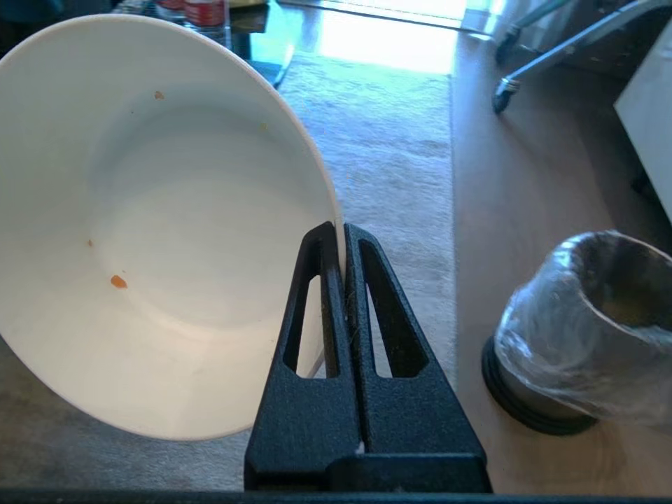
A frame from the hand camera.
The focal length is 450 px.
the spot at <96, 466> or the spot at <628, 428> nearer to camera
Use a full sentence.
Of the two, the spot at <96, 466> and the spot at <628, 428>, the one nearest the camera is the spot at <96, 466>.
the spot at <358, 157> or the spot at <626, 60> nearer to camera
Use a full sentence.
Of the two, the spot at <358, 157> and the spot at <626, 60>, the one nearest the camera is the spot at <358, 157>.
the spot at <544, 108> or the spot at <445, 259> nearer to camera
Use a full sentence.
Of the two, the spot at <544, 108> and the spot at <445, 259>, the one nearest the camera is the spot at <445, 259>.
